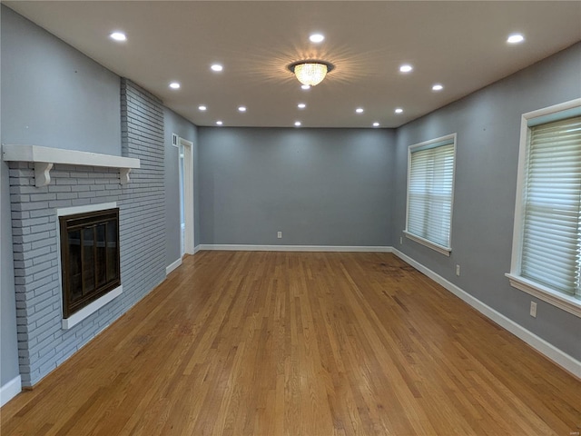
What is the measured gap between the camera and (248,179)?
744 centimetres

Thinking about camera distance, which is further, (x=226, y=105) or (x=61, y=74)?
(x=226, y=105)

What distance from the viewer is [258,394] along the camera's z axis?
8.00ft

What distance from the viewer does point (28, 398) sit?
2.37m

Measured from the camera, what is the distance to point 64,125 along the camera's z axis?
9.53 feet

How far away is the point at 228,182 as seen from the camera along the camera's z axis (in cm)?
744

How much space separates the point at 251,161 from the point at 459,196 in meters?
4.26

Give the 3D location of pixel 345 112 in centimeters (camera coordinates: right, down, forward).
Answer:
(89, -170, 563)

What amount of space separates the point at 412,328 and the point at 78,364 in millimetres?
3059

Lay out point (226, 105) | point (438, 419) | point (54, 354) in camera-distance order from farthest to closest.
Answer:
point (226, 105) → point (54, 354) → point (438, 419)

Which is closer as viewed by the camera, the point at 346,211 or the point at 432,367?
the point at 432,367

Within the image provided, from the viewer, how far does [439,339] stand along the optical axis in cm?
333

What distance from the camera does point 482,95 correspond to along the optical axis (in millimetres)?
4055

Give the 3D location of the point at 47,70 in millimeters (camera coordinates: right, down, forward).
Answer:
(-1874, -1138, 2695)

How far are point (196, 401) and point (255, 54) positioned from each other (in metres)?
2.79

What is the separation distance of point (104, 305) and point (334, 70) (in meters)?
3.27

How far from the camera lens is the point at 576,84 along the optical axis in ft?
8.94

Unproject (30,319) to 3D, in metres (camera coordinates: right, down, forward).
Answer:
(-1.83, 0.71, 2.46)

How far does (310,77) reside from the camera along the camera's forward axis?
10.6 ft

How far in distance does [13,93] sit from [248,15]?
1.67 meters

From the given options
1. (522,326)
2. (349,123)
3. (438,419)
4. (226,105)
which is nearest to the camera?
(438,419)

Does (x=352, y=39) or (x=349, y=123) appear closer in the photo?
(x=352, y=39)

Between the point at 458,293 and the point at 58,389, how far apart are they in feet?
14.3
